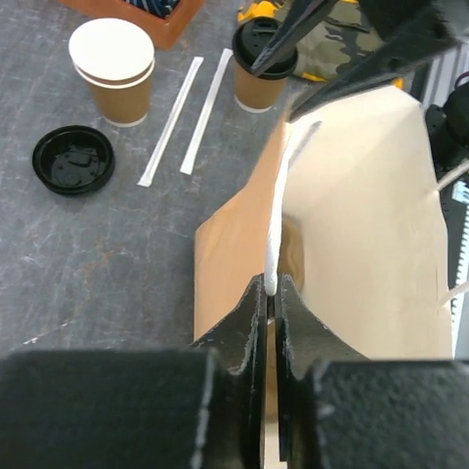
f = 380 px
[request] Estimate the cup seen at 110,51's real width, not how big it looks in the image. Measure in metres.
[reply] Around 0.085 m
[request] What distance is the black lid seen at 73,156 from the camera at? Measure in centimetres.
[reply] Around 46.4 cm
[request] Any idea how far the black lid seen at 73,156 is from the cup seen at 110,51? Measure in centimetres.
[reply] Around 13.2 cm
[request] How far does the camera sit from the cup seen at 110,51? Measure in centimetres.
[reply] Around 42.5 cm
